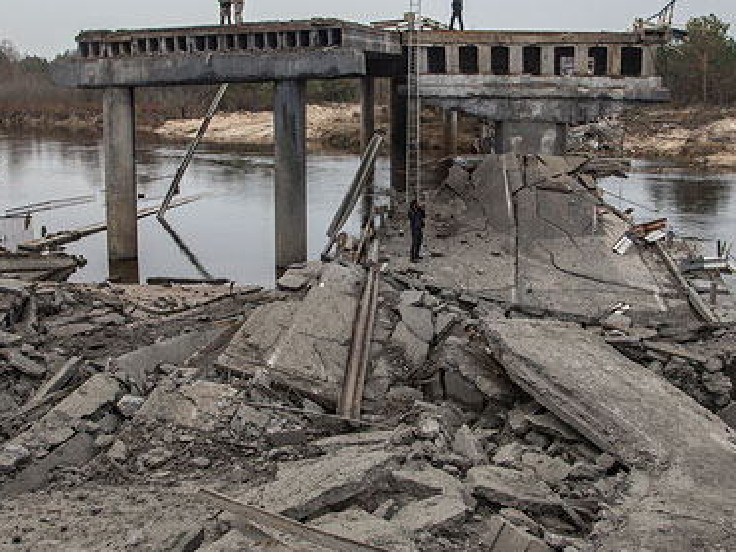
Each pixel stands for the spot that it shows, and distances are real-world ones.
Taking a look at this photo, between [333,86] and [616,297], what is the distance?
65581 mm

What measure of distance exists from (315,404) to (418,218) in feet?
20.5

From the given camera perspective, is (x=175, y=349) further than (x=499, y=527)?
Yes

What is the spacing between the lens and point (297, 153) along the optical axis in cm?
2020

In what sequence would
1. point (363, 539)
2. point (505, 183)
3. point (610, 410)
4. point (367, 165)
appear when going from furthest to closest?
point (367, 165), point (505, 183), point (610, 410), point (363, 539)

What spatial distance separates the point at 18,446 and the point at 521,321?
19.9 ft

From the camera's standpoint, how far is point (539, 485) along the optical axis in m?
7.48

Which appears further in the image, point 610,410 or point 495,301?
point 495,301

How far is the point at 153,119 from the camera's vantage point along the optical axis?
74.9 metres

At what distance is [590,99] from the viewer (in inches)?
773

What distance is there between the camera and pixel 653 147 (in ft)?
193

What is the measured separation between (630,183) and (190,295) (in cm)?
3285

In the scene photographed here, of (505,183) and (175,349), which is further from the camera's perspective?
(505,183)

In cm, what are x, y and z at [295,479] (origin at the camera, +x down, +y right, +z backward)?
(176, -63, -731)

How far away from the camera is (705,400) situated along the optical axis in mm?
10787

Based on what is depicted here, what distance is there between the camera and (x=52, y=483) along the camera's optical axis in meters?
8.16

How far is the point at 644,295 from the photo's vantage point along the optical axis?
1365 cm

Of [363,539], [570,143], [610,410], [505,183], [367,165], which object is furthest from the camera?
[570,143]

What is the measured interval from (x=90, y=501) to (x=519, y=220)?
1117 centimetres

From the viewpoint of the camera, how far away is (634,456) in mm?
8036

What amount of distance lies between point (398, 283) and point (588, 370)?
415cm

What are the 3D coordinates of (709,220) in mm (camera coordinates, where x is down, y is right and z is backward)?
(-2162, 13269, -32352)

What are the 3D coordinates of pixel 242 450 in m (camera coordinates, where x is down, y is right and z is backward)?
(1.78, -1.28, -8.61)
